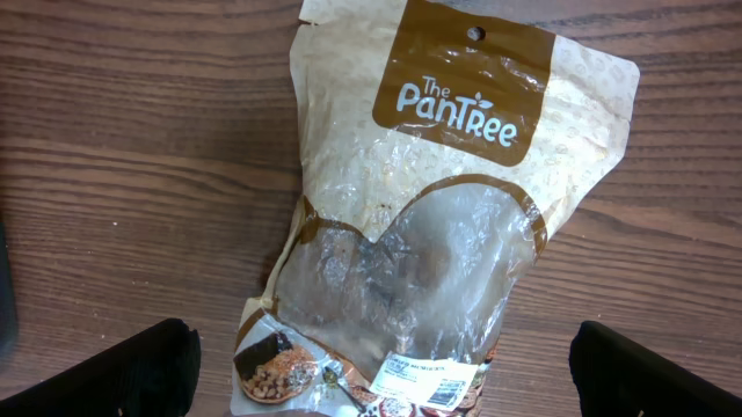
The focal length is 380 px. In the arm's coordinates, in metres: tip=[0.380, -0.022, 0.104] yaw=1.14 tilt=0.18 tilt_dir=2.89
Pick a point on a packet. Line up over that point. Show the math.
Packet: at (465, 111)
Going straight down, the gripper lands at: (377, 238)
Gap right in the picture ≈ 0.036 m
Gap up in the picture ≈ 0.055 m
Picture right, in the arm's axes = (cos(yaw), sin(yaw)) = (cos(1.14), sin(1.14)) = (0.418, 0.909)
Picture up, in the arm's axes = (-sin(yaw), cos(yaw)) = (-0.909, 0.418)
Move = gap right * picture right + gap up * picture up = 0.036 * (0.418, 0.909) + 0.055 * (-0.909, 0.418) = (-0.035, 0.056) m
New position = tip + move = (0.380, -0.022) + (-0.035, 0.056) = (0.345, 0.034) m
Distance to move = sqrt((-0.035)^2 + 0.056^2) = 0.066 m
Lined up before the move (within 0.02 m)? 0.066 >= 0.02, so no
